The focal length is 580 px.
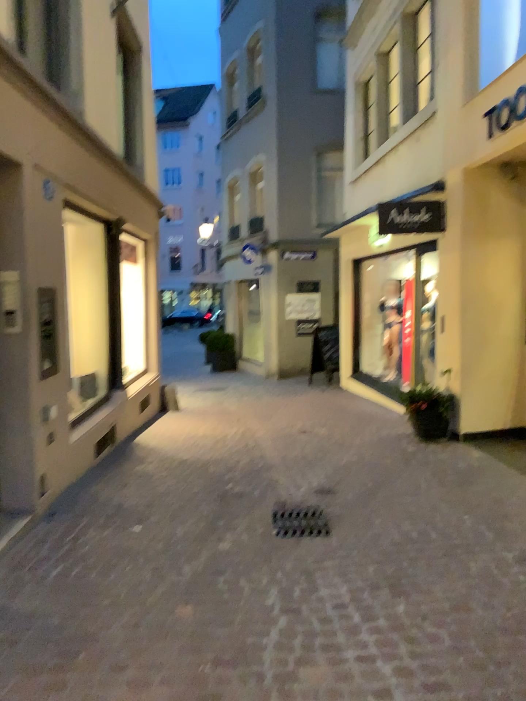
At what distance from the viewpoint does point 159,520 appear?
3.90m

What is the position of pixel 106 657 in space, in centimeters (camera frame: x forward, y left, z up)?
(231, 61, -125)

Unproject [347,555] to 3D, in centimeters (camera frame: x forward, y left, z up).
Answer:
(339, -50, -124)

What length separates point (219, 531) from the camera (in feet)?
12.3

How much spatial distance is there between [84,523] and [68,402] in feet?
3.52

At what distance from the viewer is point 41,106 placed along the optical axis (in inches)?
161

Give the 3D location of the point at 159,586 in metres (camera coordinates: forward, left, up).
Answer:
(2.95, 0.52, -1.24)

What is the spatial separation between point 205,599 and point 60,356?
93.4 inches

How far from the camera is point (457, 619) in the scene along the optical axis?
2.57 metres

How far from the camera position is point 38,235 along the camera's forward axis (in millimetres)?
4121

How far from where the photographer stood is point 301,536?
3711mm

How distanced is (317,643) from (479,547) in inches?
53.8

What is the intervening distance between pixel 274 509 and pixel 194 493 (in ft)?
2.28

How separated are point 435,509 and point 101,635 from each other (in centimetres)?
245

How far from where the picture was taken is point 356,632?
2482 mm

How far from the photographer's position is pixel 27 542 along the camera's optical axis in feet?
11.7

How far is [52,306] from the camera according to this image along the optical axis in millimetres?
4398
